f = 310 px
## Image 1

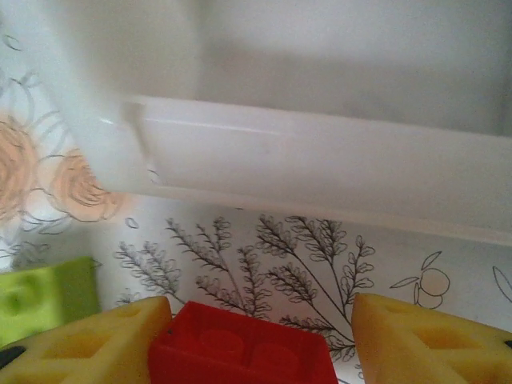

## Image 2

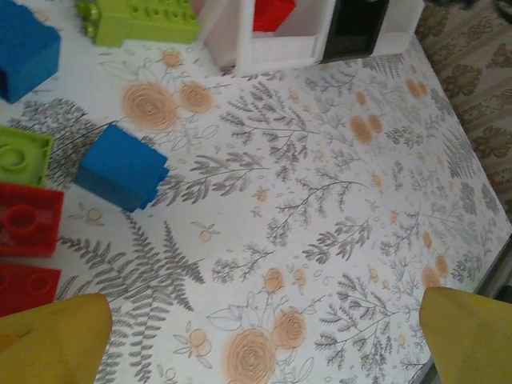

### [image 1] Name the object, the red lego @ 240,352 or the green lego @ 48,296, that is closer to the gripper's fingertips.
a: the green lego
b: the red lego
b

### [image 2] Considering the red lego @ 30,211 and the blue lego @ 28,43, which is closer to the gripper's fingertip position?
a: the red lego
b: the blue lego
a

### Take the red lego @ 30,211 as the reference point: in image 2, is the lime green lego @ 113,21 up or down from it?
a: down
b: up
b

